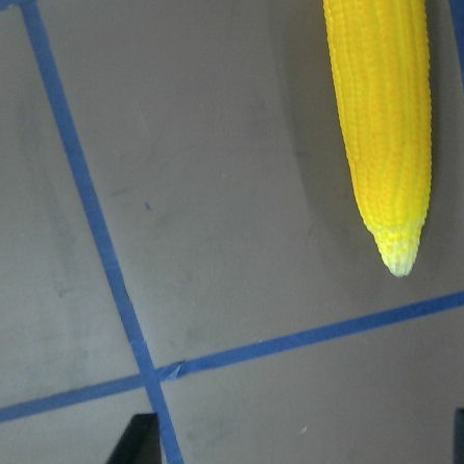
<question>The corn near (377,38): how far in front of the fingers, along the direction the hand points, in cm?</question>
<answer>9.3 centimeters.</answer>
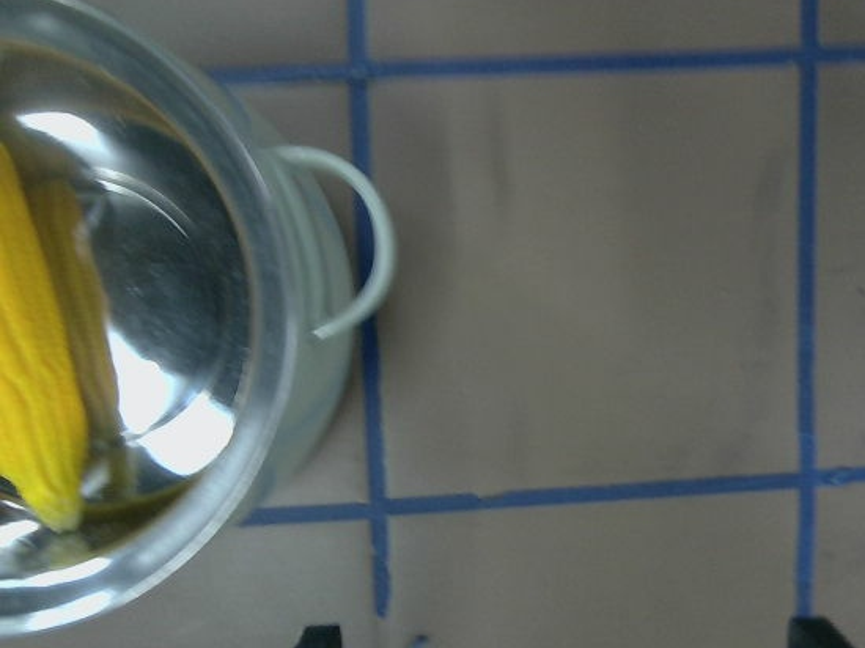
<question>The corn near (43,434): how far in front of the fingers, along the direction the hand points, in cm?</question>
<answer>14.3 centimeters.</answer>
